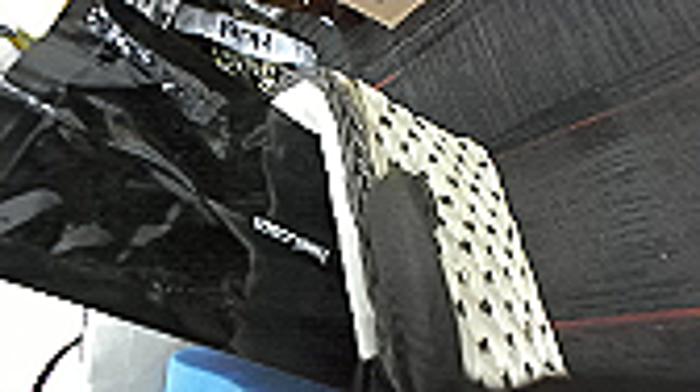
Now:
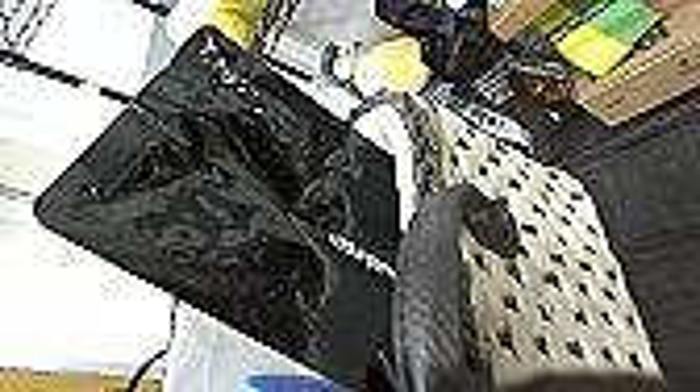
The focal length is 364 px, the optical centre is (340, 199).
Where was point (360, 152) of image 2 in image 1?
moved
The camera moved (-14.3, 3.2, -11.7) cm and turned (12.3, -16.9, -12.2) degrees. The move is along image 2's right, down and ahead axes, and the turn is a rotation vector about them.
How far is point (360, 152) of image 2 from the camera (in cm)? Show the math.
Same point in image 1: it moved, so can't triangulate
Depth by eye ≈ 24.5 cm
